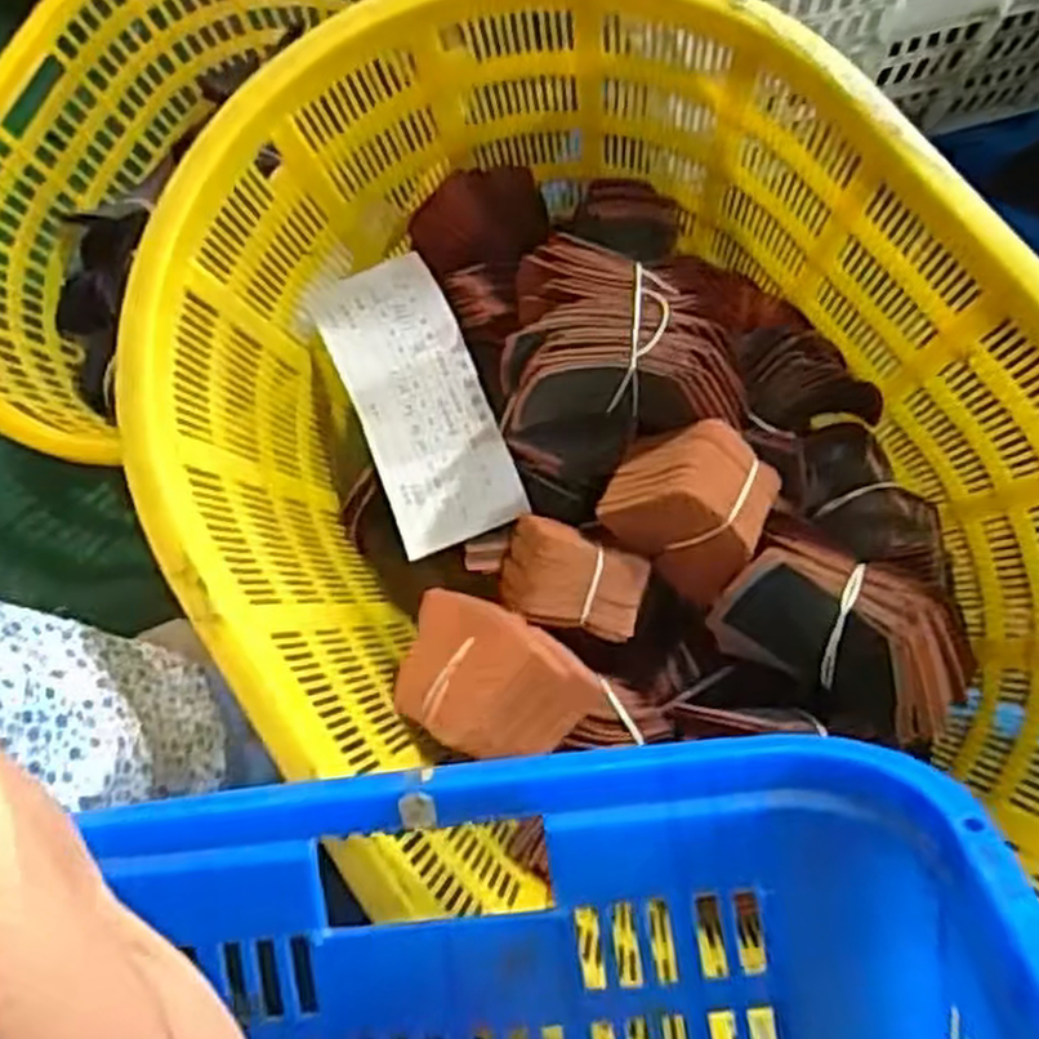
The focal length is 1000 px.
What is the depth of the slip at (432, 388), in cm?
72.5
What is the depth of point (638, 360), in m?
0.64
